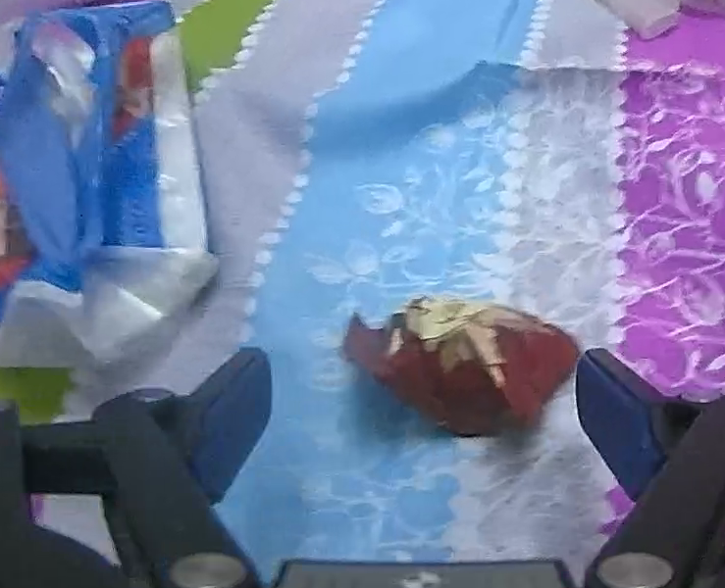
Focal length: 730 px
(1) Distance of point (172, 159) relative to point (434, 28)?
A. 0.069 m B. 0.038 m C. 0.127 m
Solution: C
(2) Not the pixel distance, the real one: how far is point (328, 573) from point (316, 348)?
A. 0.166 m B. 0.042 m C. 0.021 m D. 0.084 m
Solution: A
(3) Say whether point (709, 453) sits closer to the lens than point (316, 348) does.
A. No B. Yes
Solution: B
